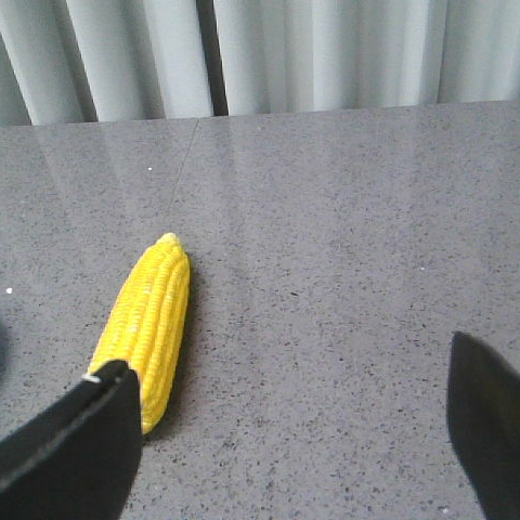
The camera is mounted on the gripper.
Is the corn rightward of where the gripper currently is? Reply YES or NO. NO
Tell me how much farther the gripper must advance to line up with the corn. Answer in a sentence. That'd be 18.4 centimetres.
